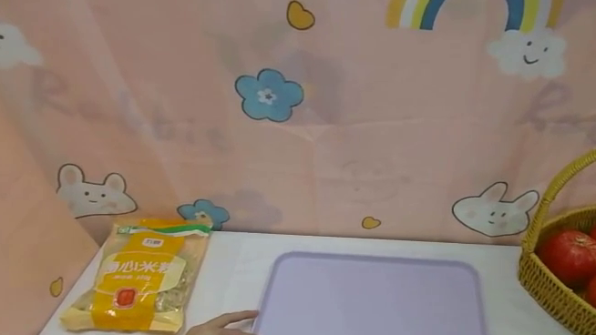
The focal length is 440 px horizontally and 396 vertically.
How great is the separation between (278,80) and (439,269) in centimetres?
36.8

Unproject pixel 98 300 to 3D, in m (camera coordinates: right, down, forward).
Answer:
(-0.259, 0.196, 0.603)

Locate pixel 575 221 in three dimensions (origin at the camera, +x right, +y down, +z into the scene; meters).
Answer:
(0.412, 0.088, 0.603)

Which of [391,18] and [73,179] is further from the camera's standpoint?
[73,179]

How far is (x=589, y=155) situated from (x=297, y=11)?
0.36m

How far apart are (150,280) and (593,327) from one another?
570 mm

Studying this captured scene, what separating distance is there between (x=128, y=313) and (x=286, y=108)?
364mm

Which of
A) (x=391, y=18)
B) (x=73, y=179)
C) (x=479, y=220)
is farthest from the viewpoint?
(x=73, y=179)

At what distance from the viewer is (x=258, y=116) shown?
60.2 centimetres

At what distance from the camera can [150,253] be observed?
26.08 inches

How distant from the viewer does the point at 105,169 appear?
2.325ft

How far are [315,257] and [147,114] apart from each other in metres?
0.32

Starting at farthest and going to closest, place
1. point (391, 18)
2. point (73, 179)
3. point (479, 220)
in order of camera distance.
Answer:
point (73, 179)
point (479, 220)
point (391, 18)

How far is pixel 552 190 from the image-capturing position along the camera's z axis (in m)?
0.47

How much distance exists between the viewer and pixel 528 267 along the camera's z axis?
54.9 cm

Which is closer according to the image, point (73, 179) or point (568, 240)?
point (568, 240)

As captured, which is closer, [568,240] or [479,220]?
[568,240]

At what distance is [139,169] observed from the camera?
0.70 meters

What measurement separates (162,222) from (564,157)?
61.7cm

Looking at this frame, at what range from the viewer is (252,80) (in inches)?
22.50

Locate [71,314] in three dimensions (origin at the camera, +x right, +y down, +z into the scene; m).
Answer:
(-0.292, 0.214, 0.600)

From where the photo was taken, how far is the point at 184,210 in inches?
29.38

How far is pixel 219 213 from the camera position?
74.2cm
